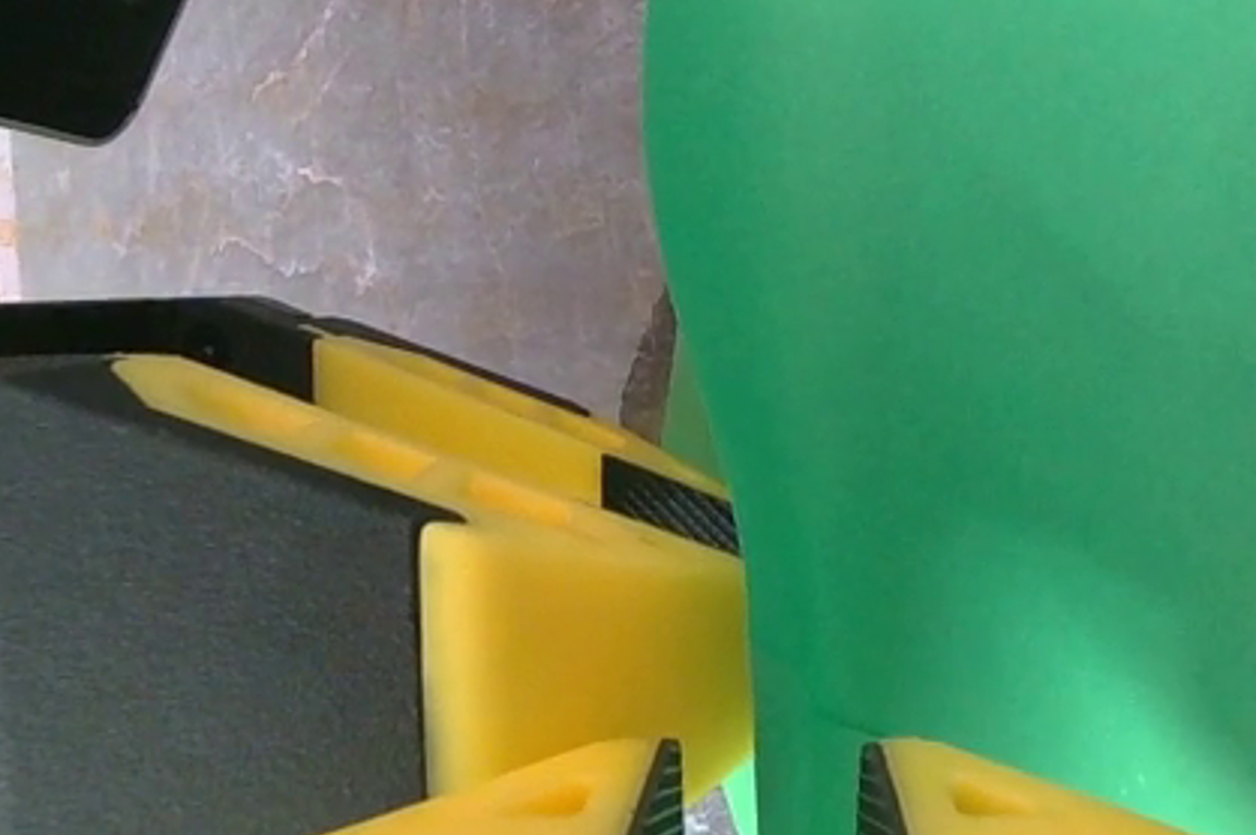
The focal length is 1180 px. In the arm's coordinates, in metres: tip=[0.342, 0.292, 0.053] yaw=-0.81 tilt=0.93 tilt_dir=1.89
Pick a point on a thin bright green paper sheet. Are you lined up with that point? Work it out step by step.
Thin bright green paper sheet: at (1107, 145)
Where the gripper would land if it went straight down: (1035, 685)
Offset right in the image ~ 0.007 m
Offset up in the image ~ 0.052 m
Image right, in the arm's axes = (cos(yaw), sin(yaw)) = (cos(-0.81), sin(-0.81)) = (0.689, -0.724)
Image up, in the arm's axes = (-sin(yaw), cos(yaw)) = (0.724, 0.689)
Move = offset right * image right + offset up * image up = 0.007 * (0.689, -0.724) + 0.052 * (0.724, 0.689) = (0.042, 0.031) m
Goal = tip + move = (0.342, 0.292) + (0.042, 0.031) = (0.384, 0.323) m
Distance to move = sqrt(0.042**2 + 0.031**2) = 0.052 m
Lined up (within 0.02 m)? 0.052 >= 0.02, so no
